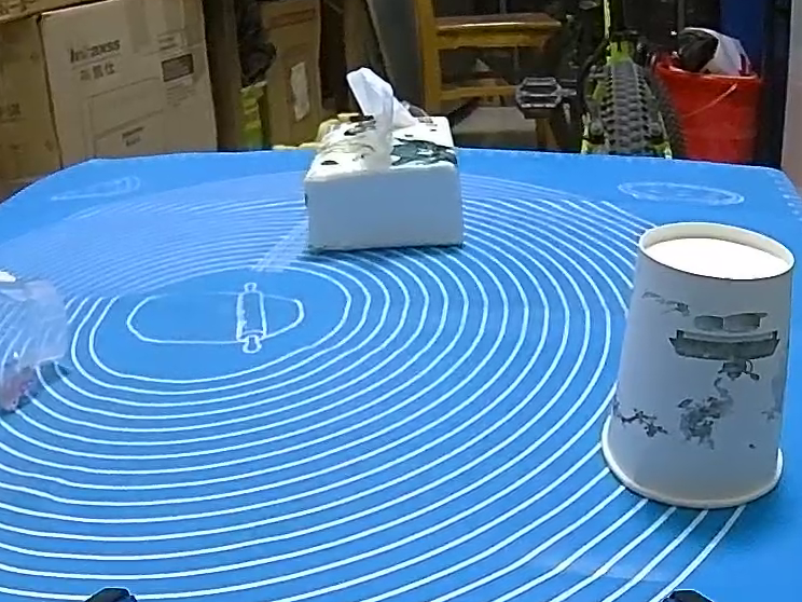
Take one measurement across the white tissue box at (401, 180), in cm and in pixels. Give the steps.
True size ~ 8.9 cm
Opposite edges: (304, 185), (459, 178)
Apparent size = sqrt((459 - 304)**2 + (185 - 178)**2) = 155 px
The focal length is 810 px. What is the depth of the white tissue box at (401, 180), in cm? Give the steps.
Depth = focal length * true size / apparent size = 810 * 8.9 / 155 = 46.5 cm
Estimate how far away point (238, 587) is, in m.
0.24
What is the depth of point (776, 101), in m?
1.87
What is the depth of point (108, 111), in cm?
114.7
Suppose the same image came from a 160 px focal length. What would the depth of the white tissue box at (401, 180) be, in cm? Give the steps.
Depth = focal length * true size / apparent size = 160 * 8.9 / 155 = 9.2 cm
